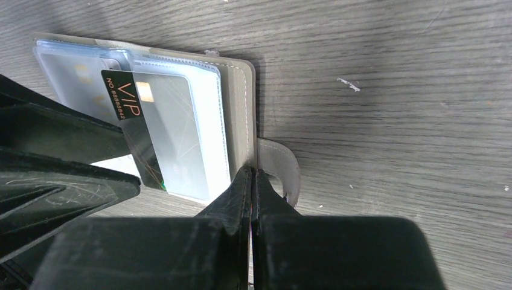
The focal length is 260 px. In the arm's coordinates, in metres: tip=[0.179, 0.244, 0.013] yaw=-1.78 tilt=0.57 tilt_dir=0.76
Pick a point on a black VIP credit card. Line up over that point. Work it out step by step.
Black VIP credit card: at (118, 80)
Spot straight below the gripper: (255, 172)
Error right in the image ≈ -0.076 m
Error up in the image ≈ 0.048 m
Image right, in the arm's axes = (cos(yaw), sin(yaw)) = (cos(-1.78), sin(-1.78)) = (-0.208, -0.978)
Image up, in the arm's axes = (-sin(yaw), cos(yaw)) = (0.978, -0.208)
Move = error right × image right + error up × image up = -0.076 × (-0.208, -0.978) + 0.048 × (0.978, -0.208) = (0.063, 0.064) m
Target = tip + move = (0.179, 0.244) + (0.063, 0.064) = (0.242, 0.308) m
Distance to move = √(0.063² + 0.064²) = 0.090 m
Lined up before the move (within 0.02 m)? 0.090 ≥ 0.02, so no
